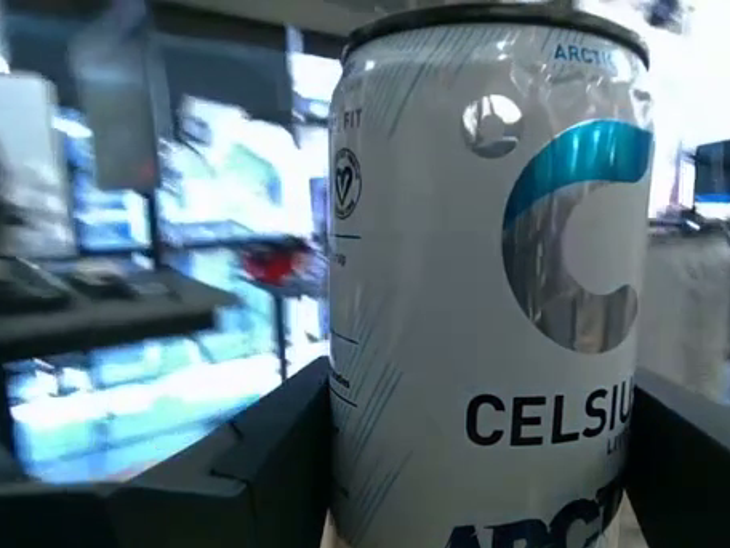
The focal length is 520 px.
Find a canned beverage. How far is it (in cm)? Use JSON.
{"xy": [492, 137], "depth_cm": 6.6}
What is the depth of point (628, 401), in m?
0.083
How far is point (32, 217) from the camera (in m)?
2.469
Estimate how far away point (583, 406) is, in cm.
7.4
